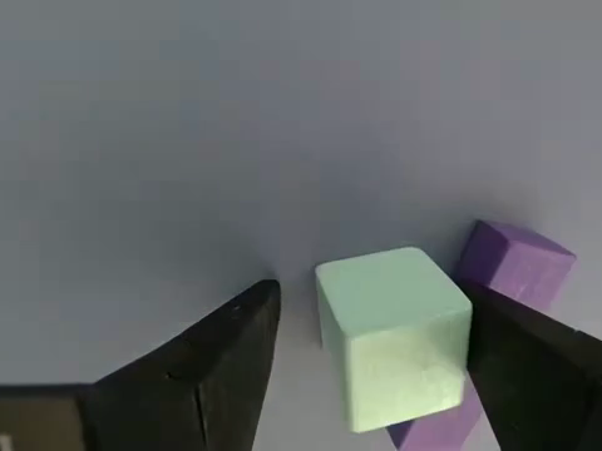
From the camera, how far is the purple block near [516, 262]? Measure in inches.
4.2
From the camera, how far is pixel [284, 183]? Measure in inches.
3.8
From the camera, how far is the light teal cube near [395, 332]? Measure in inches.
3.3
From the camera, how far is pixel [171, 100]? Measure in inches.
3.3
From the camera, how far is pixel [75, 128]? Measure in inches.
3.2
